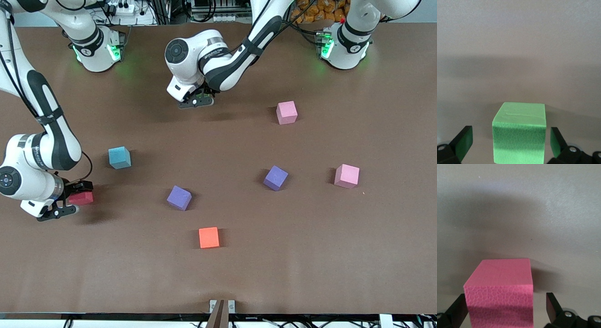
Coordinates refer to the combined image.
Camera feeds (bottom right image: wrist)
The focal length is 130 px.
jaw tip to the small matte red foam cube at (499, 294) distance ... 5.7 cm
